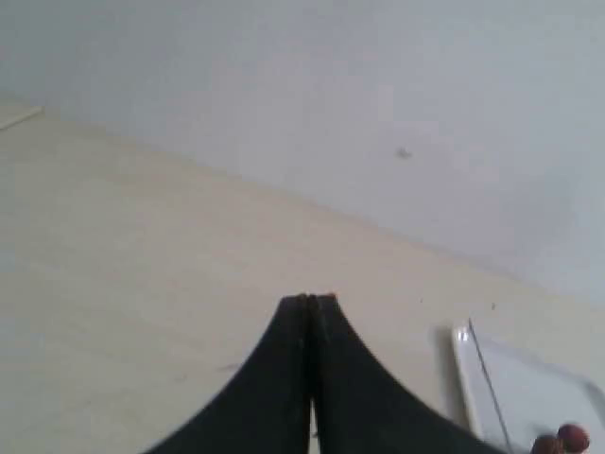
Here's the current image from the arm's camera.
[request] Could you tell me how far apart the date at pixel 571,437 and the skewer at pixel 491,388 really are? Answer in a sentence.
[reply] distance from the date at pixel 571,437 to the skewer at pixel 491,388 is roughly 7.8 cm
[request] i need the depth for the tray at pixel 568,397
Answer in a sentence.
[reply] In this image, the depth of the tray at pixel 568,397 is roughly 51.2 cm.
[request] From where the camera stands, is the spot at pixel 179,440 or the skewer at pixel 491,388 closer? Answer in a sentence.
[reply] Of the spot at pixel 179,440 and the skewer at pixel 491,388, nearest the camera position is the spot at pixel 179,440.
